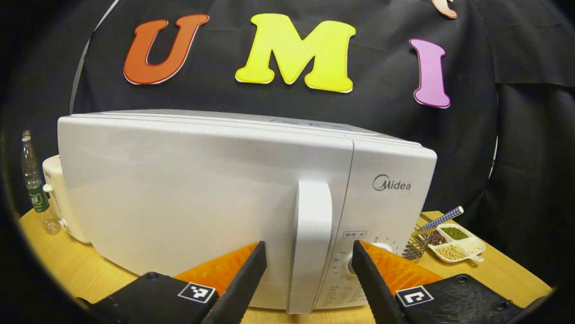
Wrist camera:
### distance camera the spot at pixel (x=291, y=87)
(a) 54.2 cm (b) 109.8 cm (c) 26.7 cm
a

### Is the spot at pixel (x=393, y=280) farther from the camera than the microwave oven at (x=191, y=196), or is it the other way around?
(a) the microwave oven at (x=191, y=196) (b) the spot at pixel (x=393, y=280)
a

